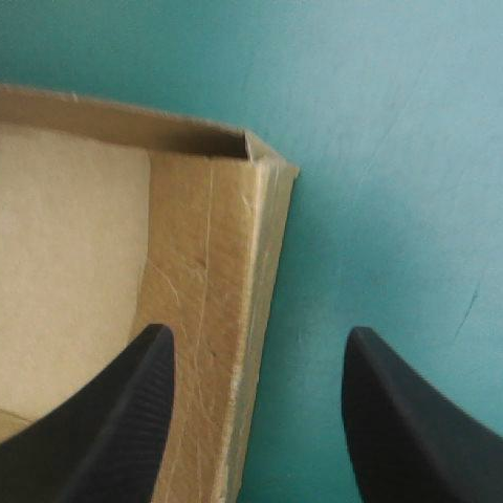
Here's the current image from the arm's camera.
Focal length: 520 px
How far across, left or right, is the box located at (84, 220) from the jaws? Round it.
Answer:
4 inches left
how far is the box located at (84, 220) in front of gripper along the direction its pointing
Round it.
Answer:
About 7 inches
